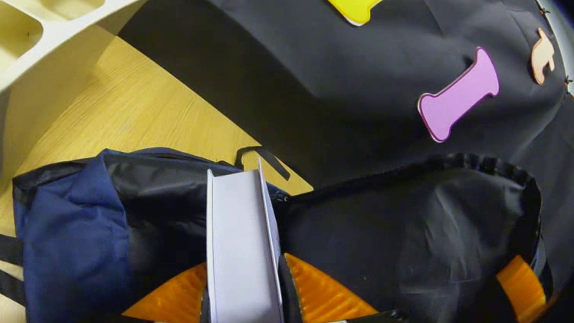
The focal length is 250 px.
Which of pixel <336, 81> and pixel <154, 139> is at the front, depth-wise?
pixel <154, 139>
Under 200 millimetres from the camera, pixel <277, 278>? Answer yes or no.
Yes.
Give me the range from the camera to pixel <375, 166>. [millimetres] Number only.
605
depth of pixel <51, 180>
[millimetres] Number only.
122
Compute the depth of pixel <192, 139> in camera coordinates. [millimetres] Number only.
374
